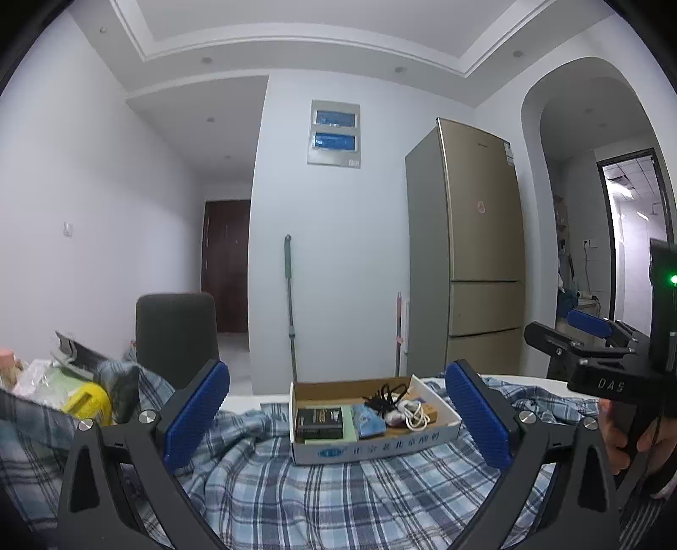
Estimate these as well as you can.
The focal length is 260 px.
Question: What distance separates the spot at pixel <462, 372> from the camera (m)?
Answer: 0.10 metres

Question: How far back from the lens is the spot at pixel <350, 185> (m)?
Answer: 1.50 metres

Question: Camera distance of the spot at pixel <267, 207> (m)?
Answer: 1.42 metres

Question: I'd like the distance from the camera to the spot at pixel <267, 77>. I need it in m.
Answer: 1.40 metres

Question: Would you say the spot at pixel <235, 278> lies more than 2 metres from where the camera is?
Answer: yes

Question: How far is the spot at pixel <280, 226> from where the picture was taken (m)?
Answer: 1.44 metres

